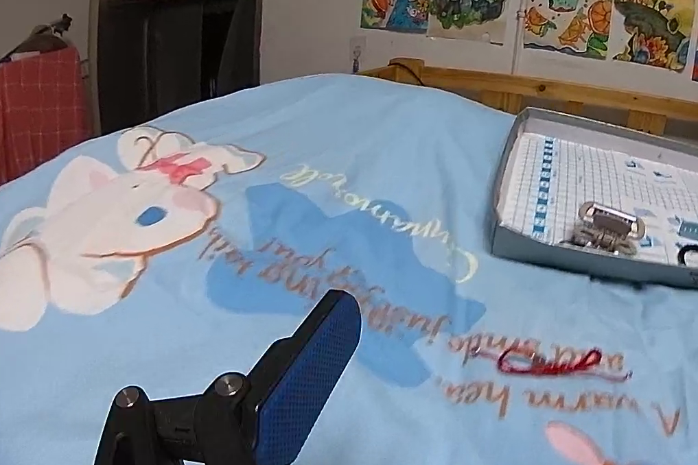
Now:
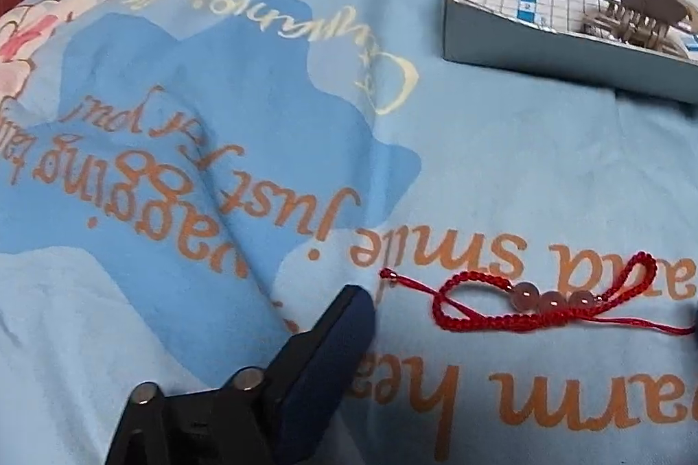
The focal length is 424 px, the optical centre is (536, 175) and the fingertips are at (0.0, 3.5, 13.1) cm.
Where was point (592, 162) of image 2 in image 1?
[573, 311]
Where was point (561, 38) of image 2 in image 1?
[558, 249]
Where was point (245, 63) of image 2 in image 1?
[377, 242]
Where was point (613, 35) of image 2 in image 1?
[590, 241]
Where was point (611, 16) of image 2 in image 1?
[590, 229]
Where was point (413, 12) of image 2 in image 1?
[471, 219]
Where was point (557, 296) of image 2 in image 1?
[554, 363]
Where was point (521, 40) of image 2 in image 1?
[536, 249]
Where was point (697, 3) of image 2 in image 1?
[654, 211]
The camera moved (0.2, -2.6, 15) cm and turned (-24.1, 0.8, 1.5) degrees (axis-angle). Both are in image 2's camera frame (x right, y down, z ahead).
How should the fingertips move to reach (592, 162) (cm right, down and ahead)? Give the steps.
Same point in image 1: (573, 311)
Lens distortion: too large to triangulate
Depth: about 16.0 cm
Right of the camera = (x - centre x) * depth / focal length = (592 - 536) * 16.0 / 424 = 2.1 cm
Down from the camera = (y - centre y) * depth / focal length = (162 - 175) * 16.0 / 424 = -0.5 cm
Offset = (right, down, depth) - fingertips = (2.1, -0.5, 16.0) - (0.0, 3.5, 13.1) = (2.1, -4.0, 2.9) cm
Between the fingers? no
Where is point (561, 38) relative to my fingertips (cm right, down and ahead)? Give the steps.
Same point in image 1: (558, 249)
Lens distortion: too large to triangulate
Depth: about 17.9 cm
Right of the camera: about 1.1 cm
Down from the camera: about -6.0 cm
Offset = (right, down, depth) - fingertips = (1.1, -6.0, 17.9) - (0.0, 3.5, 13.1) = (1.1, -9.5, 4.8) cm
Between the fingers? no
